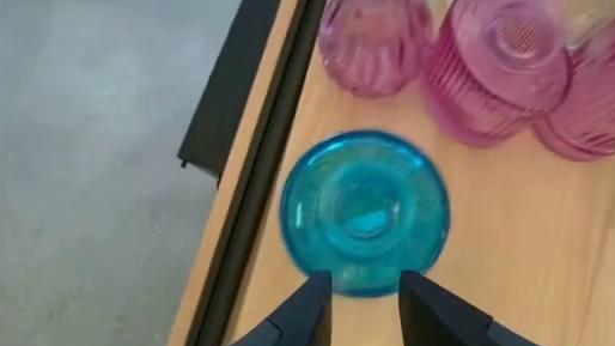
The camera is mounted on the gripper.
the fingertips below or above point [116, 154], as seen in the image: Below.
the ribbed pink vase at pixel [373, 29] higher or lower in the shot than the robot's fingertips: Higher.
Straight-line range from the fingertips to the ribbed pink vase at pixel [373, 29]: 127 mm.
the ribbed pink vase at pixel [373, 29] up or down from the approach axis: Up.
